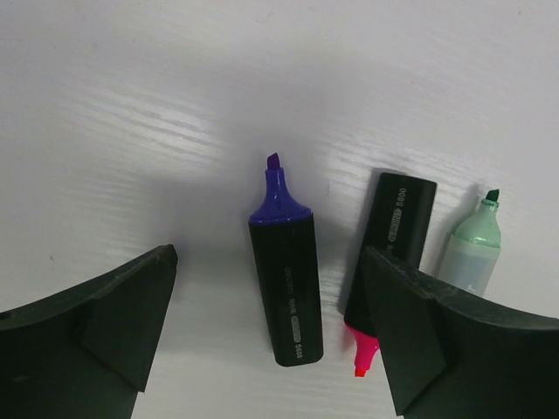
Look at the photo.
### Determine which is closer to the fingertips between the pale green pen at pixel <469, 253> and the purple-tipped black pen at pixel <286, 285>.
purple-tipped black pen

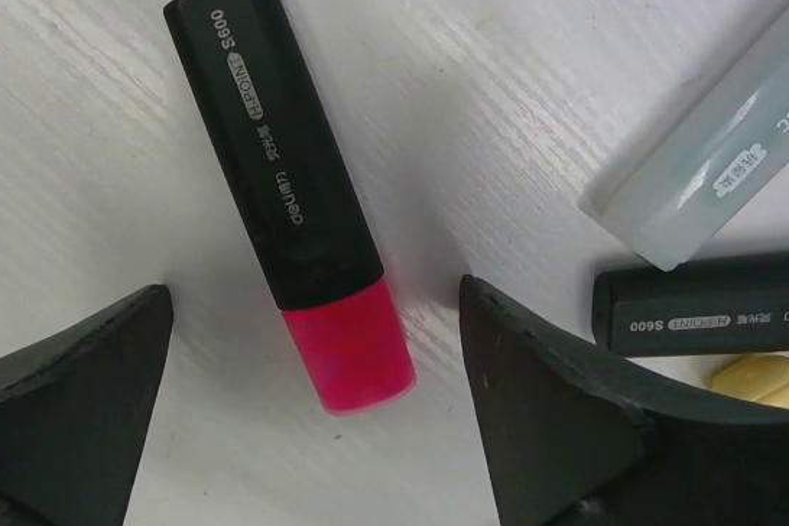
### Determine which is closer to the fingertips between the pink cap and the black pen.
pink cap

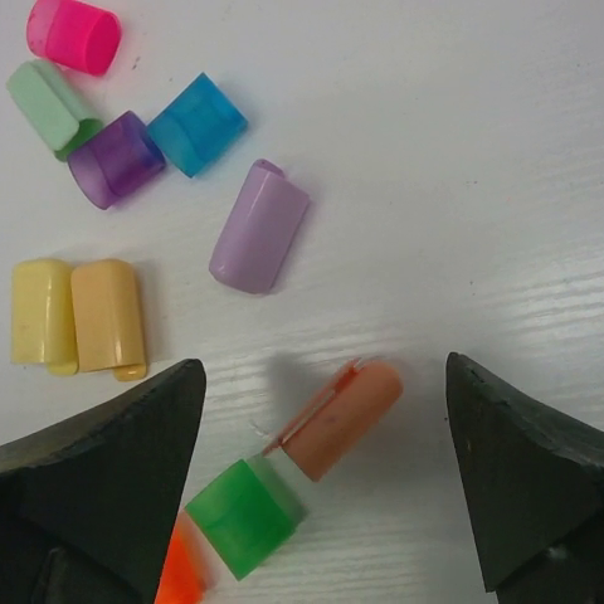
### Determine which is closer to the fingertips between the orange cap at pixel <181, 566> and the green cap at pixel <244, 516>.
green cap

